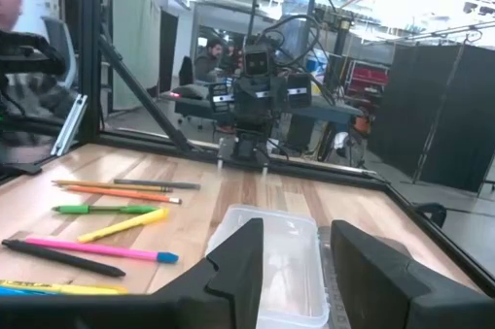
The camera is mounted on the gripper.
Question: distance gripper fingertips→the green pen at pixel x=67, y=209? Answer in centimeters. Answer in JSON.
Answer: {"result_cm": 43.4}

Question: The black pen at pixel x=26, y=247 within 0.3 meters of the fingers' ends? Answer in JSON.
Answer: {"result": false}

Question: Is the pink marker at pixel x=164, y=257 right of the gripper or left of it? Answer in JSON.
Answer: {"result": "left"}

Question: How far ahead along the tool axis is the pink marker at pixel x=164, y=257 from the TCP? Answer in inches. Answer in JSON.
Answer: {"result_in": 8.7}

